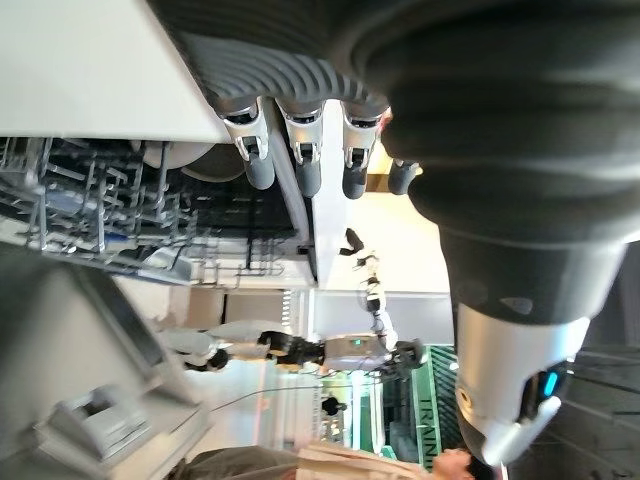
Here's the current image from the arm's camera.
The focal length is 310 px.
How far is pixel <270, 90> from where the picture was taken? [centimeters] About 8.3 centimeters.
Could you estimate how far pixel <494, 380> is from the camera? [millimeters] Its depth is about 85 millimeters.
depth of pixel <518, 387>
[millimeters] That's 83 millimeters.
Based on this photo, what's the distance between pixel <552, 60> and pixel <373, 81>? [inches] It comes to 1.2 inches.
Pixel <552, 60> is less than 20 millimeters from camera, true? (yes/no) no
